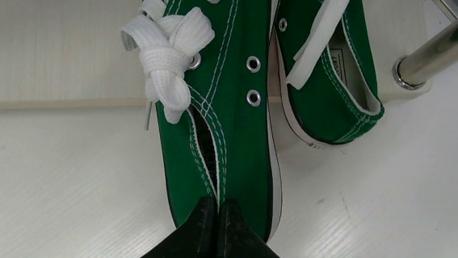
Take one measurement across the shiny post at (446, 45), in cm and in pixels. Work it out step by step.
Physical span ≈ 2.4 cm
Edges: (438, 33), (457, 61)
Span in pixels = sqrt((457 - 438)^2 + (61 - 33)^2) = 34 px
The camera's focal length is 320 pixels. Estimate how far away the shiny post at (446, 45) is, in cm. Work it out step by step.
Depth = focal length * physical span / span in pixels = 320 * 2.4 / 34 = 22.6 cm
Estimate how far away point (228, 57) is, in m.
0.139
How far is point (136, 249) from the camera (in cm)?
29.2
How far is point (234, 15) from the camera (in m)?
0.141
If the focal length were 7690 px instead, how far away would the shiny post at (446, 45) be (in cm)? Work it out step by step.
Depth = focal length * physical span / span in pixels = 7690 * 2.4 / 34 = 542.8 cm
